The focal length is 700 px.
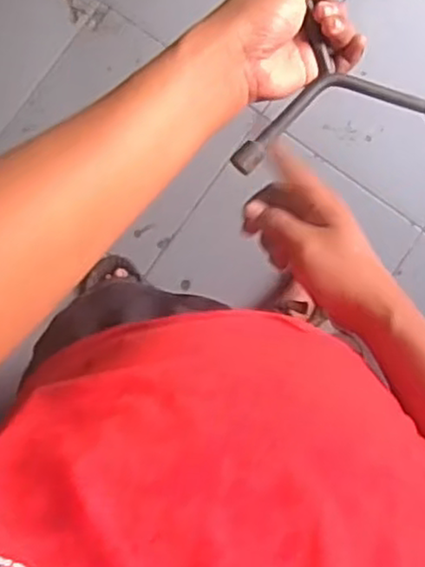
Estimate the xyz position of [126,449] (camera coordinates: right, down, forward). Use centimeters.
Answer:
(-3.4, 6.6, 31.1)

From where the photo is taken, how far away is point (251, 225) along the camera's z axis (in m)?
0.494

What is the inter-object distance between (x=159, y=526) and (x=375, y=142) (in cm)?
118.8

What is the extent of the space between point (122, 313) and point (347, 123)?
2.784ft

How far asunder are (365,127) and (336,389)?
1075mm

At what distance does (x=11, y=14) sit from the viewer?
55.90 inches

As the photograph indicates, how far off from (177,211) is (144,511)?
115.0 centimetres

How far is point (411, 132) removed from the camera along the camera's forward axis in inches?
52.89

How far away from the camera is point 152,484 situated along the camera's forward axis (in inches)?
11.65

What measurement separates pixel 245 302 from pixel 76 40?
647mm

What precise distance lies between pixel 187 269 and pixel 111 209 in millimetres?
1064

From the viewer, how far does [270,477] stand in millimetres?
298

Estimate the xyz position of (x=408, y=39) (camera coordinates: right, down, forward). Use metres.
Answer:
(0.402, -0.501, 1.342)

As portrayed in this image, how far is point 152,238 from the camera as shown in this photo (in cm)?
142.2

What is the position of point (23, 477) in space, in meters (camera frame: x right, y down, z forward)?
(-0.078, 0.079, 0.331)

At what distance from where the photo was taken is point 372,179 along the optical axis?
1374 mm

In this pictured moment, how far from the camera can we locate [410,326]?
0.444m

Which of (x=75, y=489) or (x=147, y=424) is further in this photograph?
(x=147, y=424)

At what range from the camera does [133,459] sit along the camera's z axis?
12.03 inches
